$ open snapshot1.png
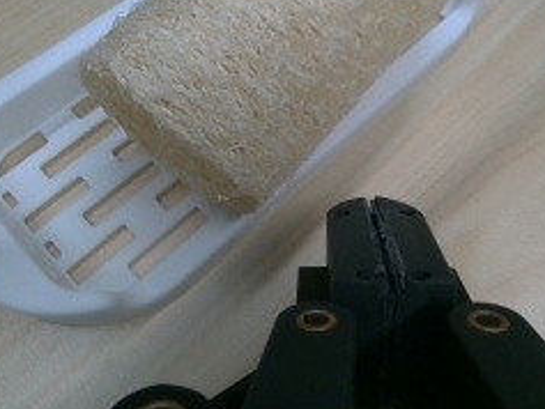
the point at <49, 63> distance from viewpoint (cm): 12.9
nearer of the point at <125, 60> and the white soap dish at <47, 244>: point at <125, 60>
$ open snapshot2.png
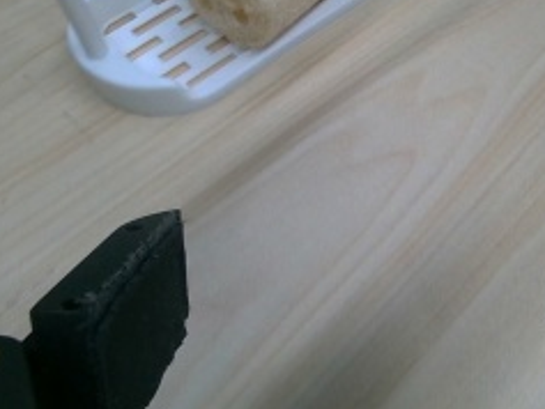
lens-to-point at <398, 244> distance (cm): 15.8
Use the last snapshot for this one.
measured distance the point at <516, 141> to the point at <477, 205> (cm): 3.2
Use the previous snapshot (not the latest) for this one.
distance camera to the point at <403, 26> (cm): 11.1
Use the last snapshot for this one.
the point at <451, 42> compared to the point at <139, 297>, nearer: point at <139, 297>
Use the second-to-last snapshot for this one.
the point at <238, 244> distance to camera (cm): 12.8
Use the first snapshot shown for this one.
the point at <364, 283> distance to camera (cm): 7.5
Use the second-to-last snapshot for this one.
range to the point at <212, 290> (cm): 12.4
